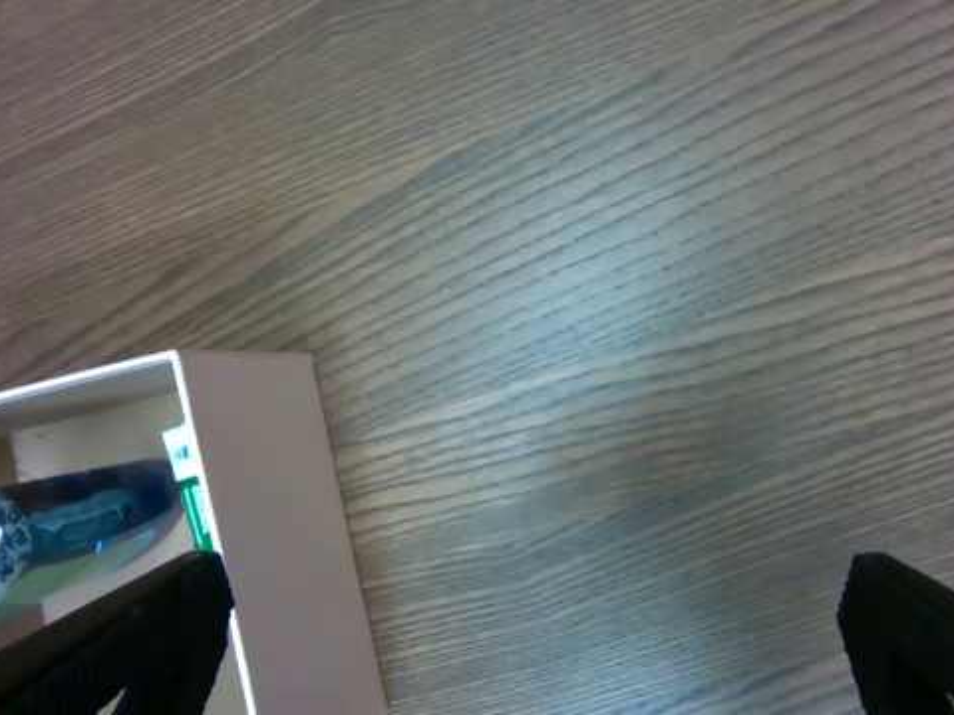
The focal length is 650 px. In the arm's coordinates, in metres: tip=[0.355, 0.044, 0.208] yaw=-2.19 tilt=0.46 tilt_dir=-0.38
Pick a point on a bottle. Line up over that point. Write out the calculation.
Bottle: pixel (10, 543)
Where the gripper would land: (579, 434)
Offset right in the image ≈ -0.216 m
Offset up in the image ≈ -0.038 m
Image right, in the arm's axes = (cos(yaw), sin(yaw)) = (cos(-2.19), sin(-2.19)) = (-0.580, -0.814)
Image up, in the arm's axes = (-sin(yaw), cos(yaw)) = (0.814, -0.580)
Move = offset right × image right + offset up × image up = -0.216 × (-0.580, -0.814) + (-0.038) × (0.814, -0.580) = (0.094, 0.198) m
New position = tip + move = (0.355, 0.044) + (0.094, 0.198) = (0.449, 0.242) m
Length of the move = √(0.094² + 0.198²) = 0.219 m
Lined up before the move (within 0.02 m)? 0.219 ≥ 0.02, so no
